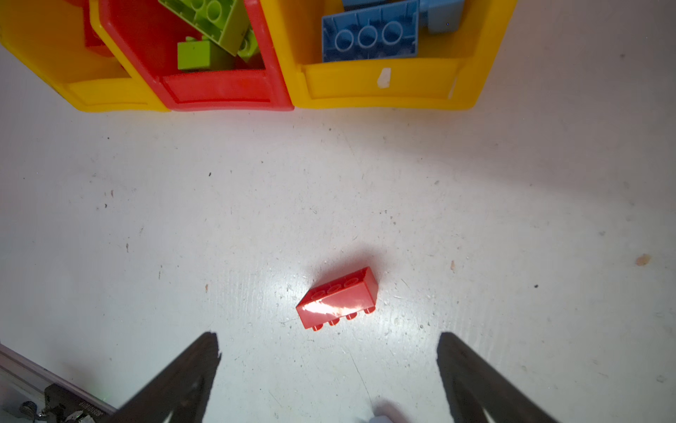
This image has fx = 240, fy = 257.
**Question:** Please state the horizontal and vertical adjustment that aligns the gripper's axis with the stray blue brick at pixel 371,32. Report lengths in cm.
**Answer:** You'd move 3 cm to the right and 12 cm up.

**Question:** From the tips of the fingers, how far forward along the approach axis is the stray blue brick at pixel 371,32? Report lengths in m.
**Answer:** Roughly 0.13 m.

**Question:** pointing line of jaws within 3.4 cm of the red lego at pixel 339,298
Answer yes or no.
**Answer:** no

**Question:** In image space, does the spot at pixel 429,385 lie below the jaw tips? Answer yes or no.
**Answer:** Yes.

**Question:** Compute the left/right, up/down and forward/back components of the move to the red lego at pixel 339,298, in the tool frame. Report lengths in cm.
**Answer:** The TCP reaches the red lego at pixel 339,298 after a tool-frame translation of 1 cm to the right, 5 cm down and 7 cm forward.

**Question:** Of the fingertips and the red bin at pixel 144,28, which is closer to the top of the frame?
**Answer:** The red bin at pixel 144,28 is nearer the top of the frame than the fingertips.

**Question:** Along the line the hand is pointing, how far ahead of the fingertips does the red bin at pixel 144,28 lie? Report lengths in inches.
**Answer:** 6 in more.

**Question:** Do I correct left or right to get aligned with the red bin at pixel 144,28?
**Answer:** Left.

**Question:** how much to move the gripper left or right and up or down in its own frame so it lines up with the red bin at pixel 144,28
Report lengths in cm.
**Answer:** Aligning the claw with the red bin at pixel 144,28 in the gripper's own frame takes 13 cm to the left and 12 cm up.

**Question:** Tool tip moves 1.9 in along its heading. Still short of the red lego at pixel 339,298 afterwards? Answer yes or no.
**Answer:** yes

